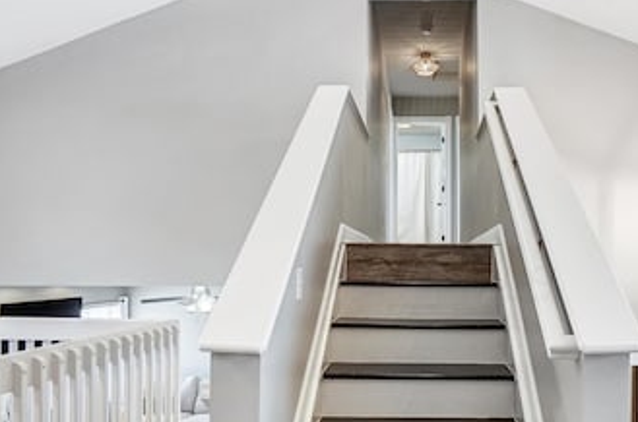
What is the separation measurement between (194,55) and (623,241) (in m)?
3.34

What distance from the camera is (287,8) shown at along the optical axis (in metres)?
5.41

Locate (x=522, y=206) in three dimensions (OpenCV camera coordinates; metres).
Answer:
(0.79, -0.02, 2.72)

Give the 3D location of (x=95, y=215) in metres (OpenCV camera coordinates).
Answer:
(-1.55, 0.05, 5.43)

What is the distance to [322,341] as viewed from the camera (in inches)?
118

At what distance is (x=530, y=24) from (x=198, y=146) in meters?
2.52

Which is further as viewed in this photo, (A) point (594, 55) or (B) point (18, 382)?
(A) point (594, 55)

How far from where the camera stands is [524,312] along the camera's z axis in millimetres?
2791

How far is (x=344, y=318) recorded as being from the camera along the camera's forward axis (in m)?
3.37

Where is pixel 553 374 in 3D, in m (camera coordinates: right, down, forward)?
(0.74, 0.52, 2.17)

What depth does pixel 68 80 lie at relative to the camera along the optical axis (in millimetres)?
5564

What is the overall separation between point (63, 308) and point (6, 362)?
500 centimetres

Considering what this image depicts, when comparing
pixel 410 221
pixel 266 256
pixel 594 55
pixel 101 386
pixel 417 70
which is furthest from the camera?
pixel 410 221

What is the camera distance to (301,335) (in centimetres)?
260

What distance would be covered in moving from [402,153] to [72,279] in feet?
18.3

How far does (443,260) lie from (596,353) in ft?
6.24

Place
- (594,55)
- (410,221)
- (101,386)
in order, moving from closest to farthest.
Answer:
(101,386) < (594,55) < (410,221)

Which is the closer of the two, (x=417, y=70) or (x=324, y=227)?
(x=324, y=227)

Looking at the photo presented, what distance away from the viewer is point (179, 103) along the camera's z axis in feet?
17.8

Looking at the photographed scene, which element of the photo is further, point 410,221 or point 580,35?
point 410,221

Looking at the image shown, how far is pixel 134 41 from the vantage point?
5.53 metres

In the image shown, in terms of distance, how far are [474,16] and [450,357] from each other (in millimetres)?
3141

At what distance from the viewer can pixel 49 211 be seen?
549cm
